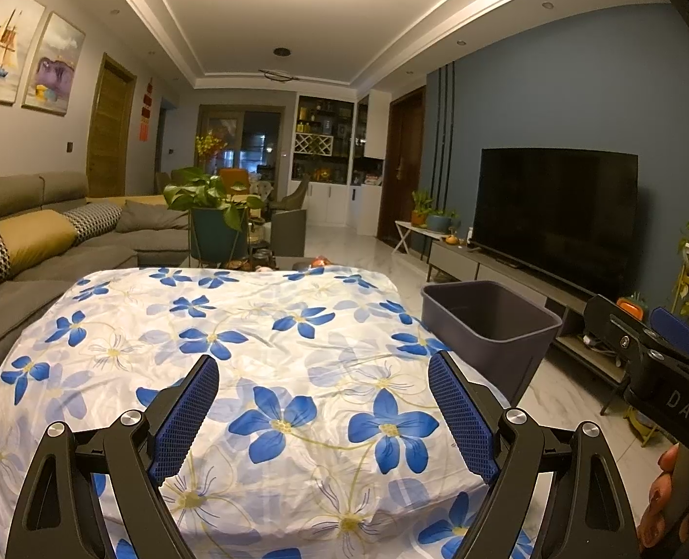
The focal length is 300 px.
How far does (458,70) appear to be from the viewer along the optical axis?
2.50 m

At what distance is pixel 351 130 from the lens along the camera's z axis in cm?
486.4

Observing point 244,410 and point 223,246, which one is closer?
point 244,410

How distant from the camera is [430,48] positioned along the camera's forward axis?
2382 millimetres

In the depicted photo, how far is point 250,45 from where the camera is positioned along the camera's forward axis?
284.3cm

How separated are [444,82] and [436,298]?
11.028 ft

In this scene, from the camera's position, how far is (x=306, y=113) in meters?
4.66

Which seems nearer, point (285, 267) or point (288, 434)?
point (288, 434)

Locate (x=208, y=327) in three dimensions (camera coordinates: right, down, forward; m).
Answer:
(-0.211, 0.075, 0.427)

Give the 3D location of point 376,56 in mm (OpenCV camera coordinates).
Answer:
(479, -2979, 3140)

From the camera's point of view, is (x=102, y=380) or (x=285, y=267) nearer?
(x=102, y=380)

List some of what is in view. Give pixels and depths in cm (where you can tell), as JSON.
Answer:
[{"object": "potted plant", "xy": [216, 223], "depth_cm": 73.0}, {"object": "grey sofa", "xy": [39, 289]}, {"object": "cloth", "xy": [230, 359], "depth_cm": 36.3}, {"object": "bin", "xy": [491, 318], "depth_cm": 63.6}]

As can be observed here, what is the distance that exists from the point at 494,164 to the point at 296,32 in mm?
2686

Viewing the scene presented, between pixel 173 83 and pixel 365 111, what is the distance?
327.6cm

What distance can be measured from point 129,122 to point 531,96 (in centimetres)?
423.9

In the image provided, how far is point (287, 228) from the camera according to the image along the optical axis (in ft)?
7.62

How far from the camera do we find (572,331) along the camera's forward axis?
4.237 ft

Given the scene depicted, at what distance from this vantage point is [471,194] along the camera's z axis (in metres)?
2.61
